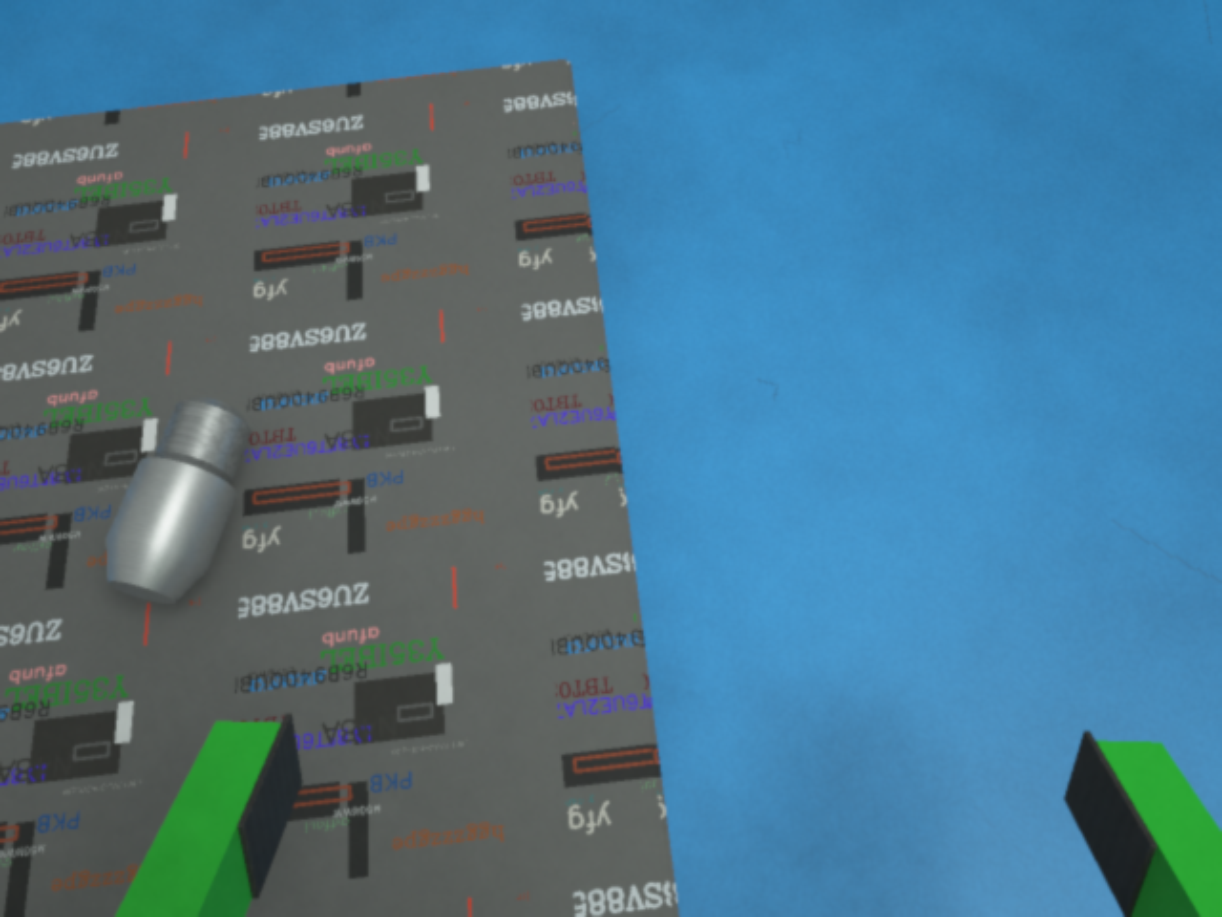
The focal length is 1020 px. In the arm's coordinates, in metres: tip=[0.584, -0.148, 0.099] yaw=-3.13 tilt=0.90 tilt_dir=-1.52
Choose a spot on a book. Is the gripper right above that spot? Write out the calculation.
Book: pixel (356, 512)
Where the gripper would land, going straight down: (677, 806)
Offset right in the picture ≈ -0.058 m
Offset up in the picture ≈ 0.049 m
Picture right, in the arm's axes = (cos(yaw), sin(yaw)) = (cos(-3.13), sin(-3.13)) = (-1.000, -0.012)
Picture up, in the arm's axes = (-sin(yaw), cos(yaw)) = (0.012, -1.000)
Move = offset right * picture right + offset up * picture up = -0.058 * (-1.000, -0.012) + 0.049 * (0.012, -1.000) = (0.059, -0.048) m
New position = tip + move = (0.584, -0.148) + (0.059, -0.048) = (0.643, -0.196) m
Distance to move = sqrt(0.059^2 + (-0.048)^2) = 0.076 m
Lined up (within 0.02 m)? 0.076 >= 0.02, so no
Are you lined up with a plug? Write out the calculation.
Plug: pixel (178, 503)
Where the gripper would land, going straight down: (677, 806)
Offset right in the picture ≈ -0.083 m
Offset up in the picture ≈ 0.044 m
Picture right, in the arm's axes = (cos(yaw), sin(yaw)) = (cos(-3.13), sin(-3.13)) = (-1.000, -0.012)
Picture up, in the arm's axes = (-sin(yaw), cos(yaw)) = (0.012, -1.000)
Move = offset right * picture right + offset up * picture up = -0.083 * (-1.000, -0.012) + 0.044 * (0.012, -1.000) = (0.084, -0.043) m
New position = tip + move = (0.584, -0.148) + (0.084, -0.043) = (0.668, -0.191) m
Distance to move = sqrt(0.084^2 + (-0.043)^2) = 0.094 m
Lined up (within 0.02 m)? 0.094 >= 0.02, so no
